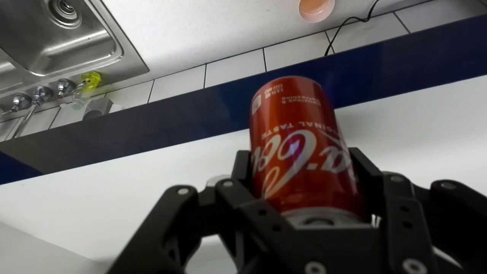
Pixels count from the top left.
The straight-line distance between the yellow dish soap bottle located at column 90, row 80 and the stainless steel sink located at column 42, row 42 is 24.8 cm.
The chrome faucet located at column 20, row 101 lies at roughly 102.2 cm from the camera.
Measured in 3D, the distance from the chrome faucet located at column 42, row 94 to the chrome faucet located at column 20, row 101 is 10.3 cm.
